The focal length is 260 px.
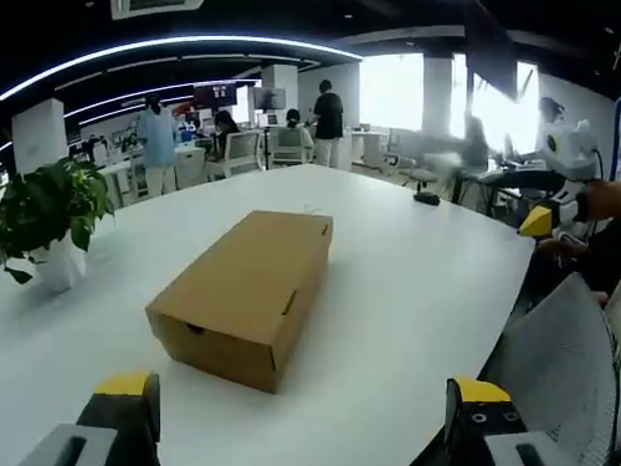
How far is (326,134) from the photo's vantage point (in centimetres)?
341.6

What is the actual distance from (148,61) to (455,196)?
522.0 cm

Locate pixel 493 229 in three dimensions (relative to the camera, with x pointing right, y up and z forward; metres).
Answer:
(0.565, 0.026, 0.666)

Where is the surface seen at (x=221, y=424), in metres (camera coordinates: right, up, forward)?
(-0.093, -0.197, 0.207)

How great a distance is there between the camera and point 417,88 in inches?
158.85

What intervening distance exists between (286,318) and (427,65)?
17.052ft

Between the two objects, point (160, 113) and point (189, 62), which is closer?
point (160, 113)

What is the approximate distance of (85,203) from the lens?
0.414 metres

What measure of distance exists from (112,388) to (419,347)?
13.37 inches

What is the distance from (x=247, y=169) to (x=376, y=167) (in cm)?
278.3

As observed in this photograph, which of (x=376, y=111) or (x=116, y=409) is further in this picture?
(x=376, y=111)

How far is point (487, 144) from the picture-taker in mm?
982

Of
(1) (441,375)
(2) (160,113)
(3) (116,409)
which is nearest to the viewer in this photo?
(3) (116,409)

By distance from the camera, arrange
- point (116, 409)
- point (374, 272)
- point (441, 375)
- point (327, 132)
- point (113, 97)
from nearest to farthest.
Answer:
1. point (116, 409)
2. point (441, 375)
3. point (374, 272)
4. point (327, 132)
5. point (113, 97)

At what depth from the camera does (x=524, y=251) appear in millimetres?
543

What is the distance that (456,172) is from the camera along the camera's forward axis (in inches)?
38.76

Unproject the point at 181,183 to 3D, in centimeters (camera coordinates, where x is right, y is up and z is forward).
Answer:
(-152.7, 62.4, 283.2)

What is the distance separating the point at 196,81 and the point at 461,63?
5.711 meters

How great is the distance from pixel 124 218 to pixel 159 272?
50.8 centimetres

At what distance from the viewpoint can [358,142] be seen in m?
4.687

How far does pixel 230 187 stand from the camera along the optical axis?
1.021 meters

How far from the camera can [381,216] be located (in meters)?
0.718

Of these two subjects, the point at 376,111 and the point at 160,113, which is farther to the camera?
the point at 376,111
